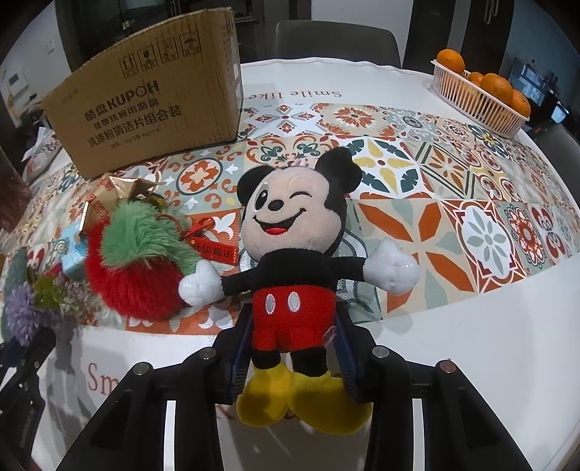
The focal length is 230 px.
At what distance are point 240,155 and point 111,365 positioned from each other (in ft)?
0.733

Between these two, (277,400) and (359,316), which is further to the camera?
(359,316)

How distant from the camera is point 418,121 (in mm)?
273

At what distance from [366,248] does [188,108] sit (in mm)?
206

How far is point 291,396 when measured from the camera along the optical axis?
0.266 feet

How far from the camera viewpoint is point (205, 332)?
13.2cm

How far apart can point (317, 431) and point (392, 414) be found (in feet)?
0.273

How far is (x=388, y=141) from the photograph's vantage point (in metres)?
0.236

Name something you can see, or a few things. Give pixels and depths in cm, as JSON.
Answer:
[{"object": "patterned tile-print runner", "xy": [458, 223], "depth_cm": 17.2}]

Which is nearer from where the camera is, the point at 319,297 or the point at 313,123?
the point at 319,297

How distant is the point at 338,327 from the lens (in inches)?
3.66

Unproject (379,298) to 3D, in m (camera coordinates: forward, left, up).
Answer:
(0.141, -0.059, -0.041)

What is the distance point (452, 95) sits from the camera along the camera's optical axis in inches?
12.52

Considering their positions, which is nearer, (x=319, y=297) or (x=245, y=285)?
(x=319, y=297)

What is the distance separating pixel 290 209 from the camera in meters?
0.115

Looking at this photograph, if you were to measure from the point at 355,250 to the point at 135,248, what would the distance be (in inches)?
5.48

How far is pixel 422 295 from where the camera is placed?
0.458ft

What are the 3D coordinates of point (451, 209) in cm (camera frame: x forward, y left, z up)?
(18.2, -15.5, 2.8)
